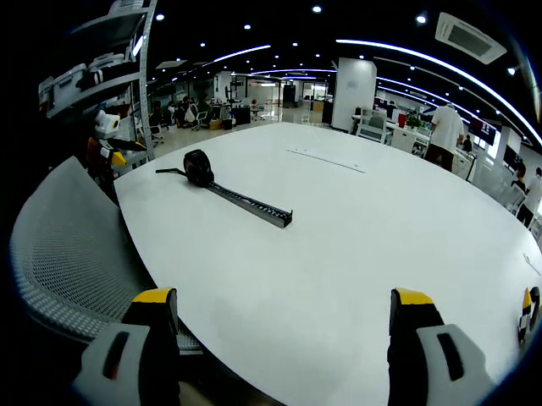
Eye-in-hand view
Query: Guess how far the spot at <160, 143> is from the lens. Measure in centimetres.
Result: approx. 362.8 cm
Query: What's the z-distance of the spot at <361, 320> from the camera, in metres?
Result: approx. 0.175 m
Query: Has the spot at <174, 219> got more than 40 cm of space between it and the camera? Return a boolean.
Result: false
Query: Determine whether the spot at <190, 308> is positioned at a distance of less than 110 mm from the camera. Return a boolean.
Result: false
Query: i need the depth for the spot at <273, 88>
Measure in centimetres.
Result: approx. 537.6 cm
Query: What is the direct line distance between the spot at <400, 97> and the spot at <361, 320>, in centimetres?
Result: approx. 741.5 cm
